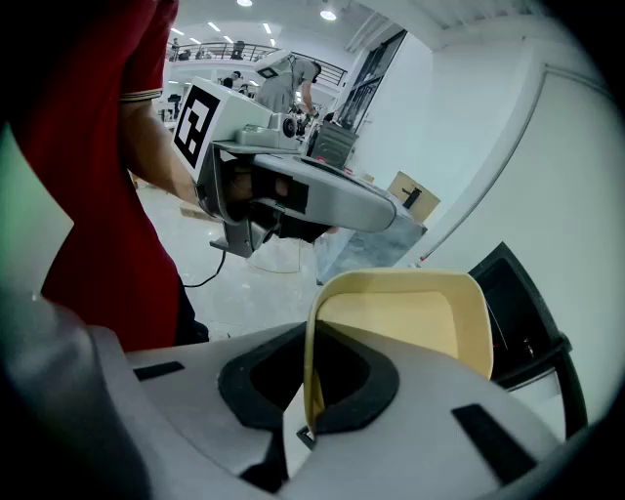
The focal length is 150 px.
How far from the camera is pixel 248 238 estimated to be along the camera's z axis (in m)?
0.143

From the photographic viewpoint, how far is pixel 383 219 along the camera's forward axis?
0.096 metres

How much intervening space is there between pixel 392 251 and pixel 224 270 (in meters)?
1.291

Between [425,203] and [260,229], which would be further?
[425,203]

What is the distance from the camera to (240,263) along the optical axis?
1.149m

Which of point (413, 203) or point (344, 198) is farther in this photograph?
point (413, 203)

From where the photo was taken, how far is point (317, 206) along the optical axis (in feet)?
0.306

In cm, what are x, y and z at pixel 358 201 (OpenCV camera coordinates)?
(2.9, -3.0, 8.9)

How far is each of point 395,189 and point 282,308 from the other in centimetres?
145.1

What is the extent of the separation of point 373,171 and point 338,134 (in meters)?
0.683

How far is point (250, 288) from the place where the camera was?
3.403ft

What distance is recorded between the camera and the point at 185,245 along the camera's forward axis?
3.448 feet

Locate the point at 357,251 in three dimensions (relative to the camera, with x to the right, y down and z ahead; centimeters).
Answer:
(30.4, 2.0, 99.1)

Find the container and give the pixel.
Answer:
(411,323)

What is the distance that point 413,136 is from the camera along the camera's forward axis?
1.087m

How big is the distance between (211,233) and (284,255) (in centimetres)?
74.1

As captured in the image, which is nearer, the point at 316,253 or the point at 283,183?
the point at 283,183

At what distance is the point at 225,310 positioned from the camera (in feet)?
2.831
